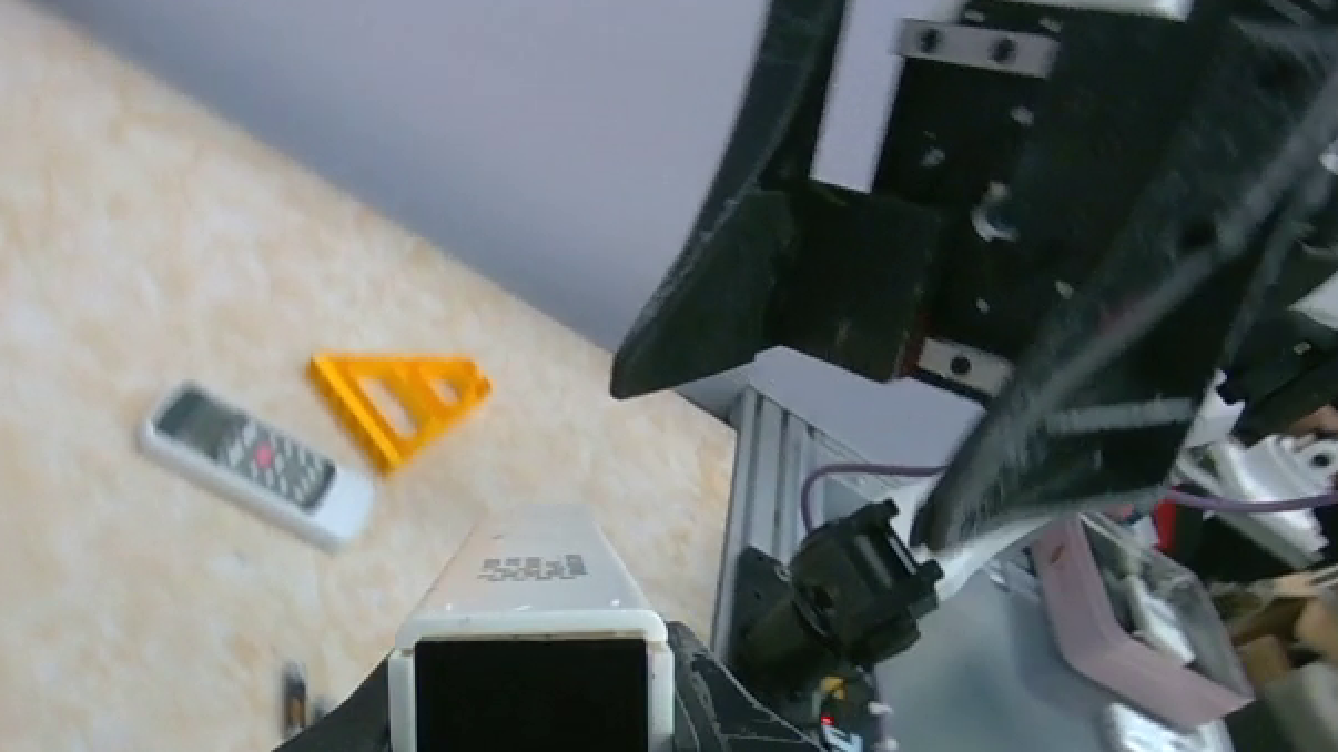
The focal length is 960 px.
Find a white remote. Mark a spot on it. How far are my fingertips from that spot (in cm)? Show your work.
Where the fingertips would meet: at (552, 646), depth ~ 14.9 cm
White remote: at (251, 464), depth ~ 55.7 cm
Forward = object depth - fingertip depth = 55.7 - 14.9 = 40.8 cm
Right of the fingertips ~ -17.5 cm
Down from the fingertips ~ -5.2 cm
Distance = sqrt(forward**2 + right**2 + down**2) = sqrt(40.8**2 + (-17.5)**2 + (-5.2)**2) = 44.7 cm
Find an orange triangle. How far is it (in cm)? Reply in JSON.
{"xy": [436, 387], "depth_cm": 68.7}
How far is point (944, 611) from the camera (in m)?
0.844
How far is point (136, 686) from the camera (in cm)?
46.4
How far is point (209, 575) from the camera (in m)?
0.520
